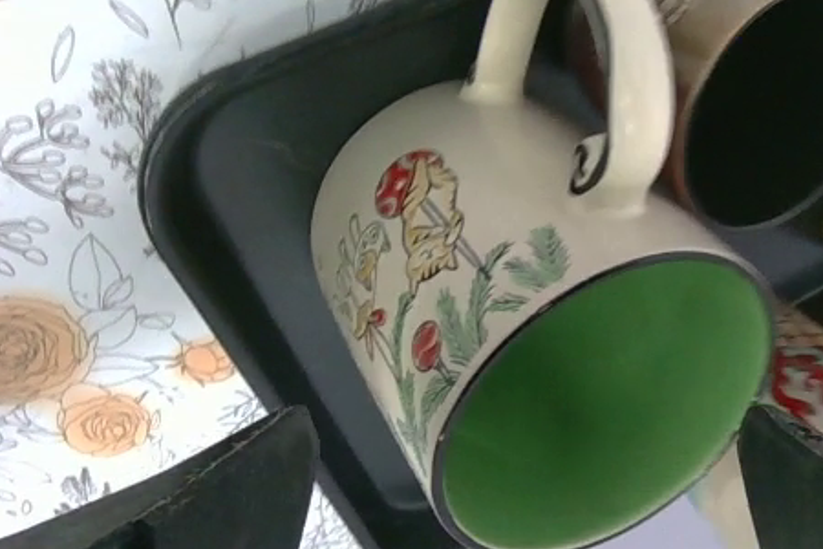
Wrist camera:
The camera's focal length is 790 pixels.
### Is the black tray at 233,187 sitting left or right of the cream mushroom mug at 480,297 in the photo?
left

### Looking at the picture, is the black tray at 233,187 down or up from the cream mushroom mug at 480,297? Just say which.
up

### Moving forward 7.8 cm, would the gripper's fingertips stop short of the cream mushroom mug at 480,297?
no

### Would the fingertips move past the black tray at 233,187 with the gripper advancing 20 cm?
yes

